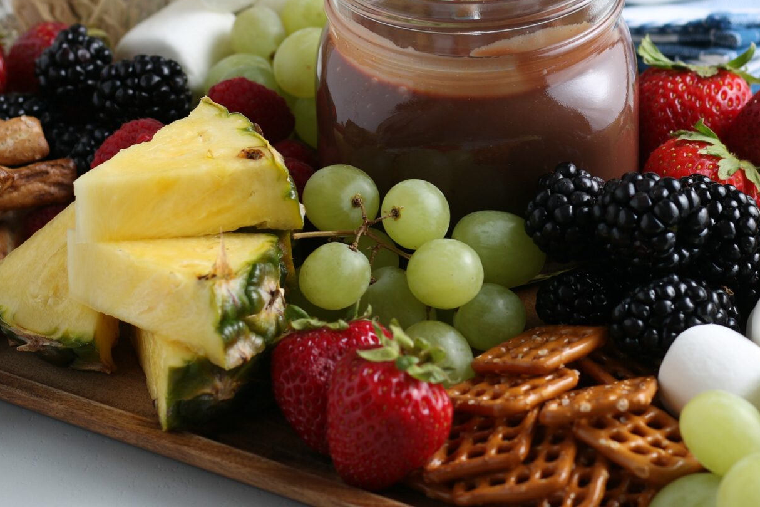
What's the depth of the spot at pixel (x=584, y=144) in this frame (centimetres)? Return JSON.
Answer:
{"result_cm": 50.4}
Can you tell how far the glass mason jar at (x=480, y=46) is from the camera (centimetres)? Return JSON.
Answer:
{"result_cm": 48.5}
How much distance lies between the pineapple wedge at (x=190, y=182) and the glass mason jar at (x=480, y=46), point to point (centimetres)? Return JSON.
Answer:
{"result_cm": 8.2}
What's the as-the-crow-flies distance from the spot at pixel (x=638, y=266) to the red strawberry at (x=387, y=411) (centimetres)? Return JSON.
Answer:
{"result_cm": 8.1}
Please compute the straight-line distance between the spot at pixel (x=338, y=300) and the spot at pixel (x=554, y=319). In centimetres, please. Return JSON.
Answer:
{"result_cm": 5.6}
What's the range from the camera to the red strawberry at (x=387, y=411) (centimetres)? Return JSON.
Answer:
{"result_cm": 43.3}
Guess how far the pineapple wedge at (x=190, y=182) is from the lens. In centimetres, please. Return JSON.
Answer:
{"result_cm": 46.3}
